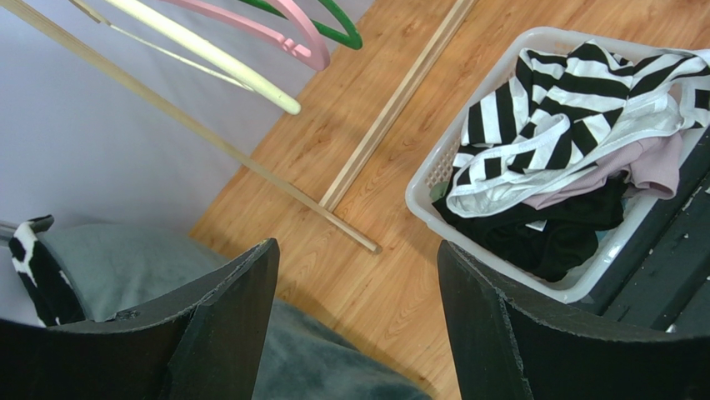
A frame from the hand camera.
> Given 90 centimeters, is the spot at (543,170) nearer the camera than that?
yep
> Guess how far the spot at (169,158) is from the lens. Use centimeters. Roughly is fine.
74 centimeters
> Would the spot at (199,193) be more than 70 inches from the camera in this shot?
nope
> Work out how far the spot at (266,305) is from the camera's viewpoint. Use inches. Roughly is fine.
5 inches
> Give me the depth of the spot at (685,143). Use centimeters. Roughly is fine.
39 centimeters
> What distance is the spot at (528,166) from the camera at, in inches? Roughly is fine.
17 inches
